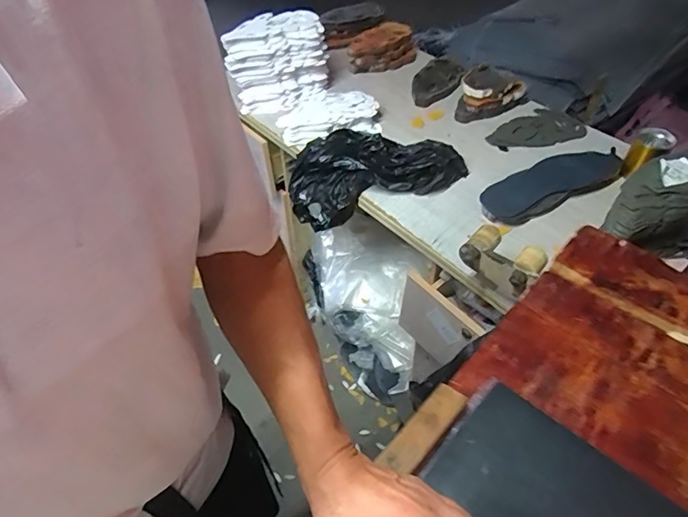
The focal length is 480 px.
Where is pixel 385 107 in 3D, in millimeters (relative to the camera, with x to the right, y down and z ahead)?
(105, -385, 1217)

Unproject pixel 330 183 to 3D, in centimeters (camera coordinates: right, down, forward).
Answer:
(-3.0, -16.3, 103.6)

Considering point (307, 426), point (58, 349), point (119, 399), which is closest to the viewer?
point (58, 349)

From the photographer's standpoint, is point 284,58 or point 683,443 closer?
point 683,443

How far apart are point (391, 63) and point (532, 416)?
3.710 ft

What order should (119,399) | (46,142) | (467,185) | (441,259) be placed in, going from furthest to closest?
(467,185) → (441,259) → (119,399) → (46,142)

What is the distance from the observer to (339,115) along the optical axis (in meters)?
1.13

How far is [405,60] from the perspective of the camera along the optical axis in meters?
1.40

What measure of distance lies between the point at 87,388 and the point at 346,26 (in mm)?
1431

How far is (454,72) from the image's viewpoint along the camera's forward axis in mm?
1282

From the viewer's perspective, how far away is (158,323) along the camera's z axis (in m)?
0.32

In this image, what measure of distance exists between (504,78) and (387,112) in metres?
0.30

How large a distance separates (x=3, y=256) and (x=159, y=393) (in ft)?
0.52

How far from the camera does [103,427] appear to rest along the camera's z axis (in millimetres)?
303

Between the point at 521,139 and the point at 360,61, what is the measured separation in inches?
19.65

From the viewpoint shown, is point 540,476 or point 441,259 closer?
point 540,476

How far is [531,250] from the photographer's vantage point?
2.346ft

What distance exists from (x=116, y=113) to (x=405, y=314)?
80.4cm

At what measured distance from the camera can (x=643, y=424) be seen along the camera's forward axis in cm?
50.8

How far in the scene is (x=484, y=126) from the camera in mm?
1158

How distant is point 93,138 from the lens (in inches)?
9.30

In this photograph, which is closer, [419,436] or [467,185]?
[419,436]

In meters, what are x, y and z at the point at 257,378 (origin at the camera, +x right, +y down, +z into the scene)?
(-0.078, 0.108, 0.428)
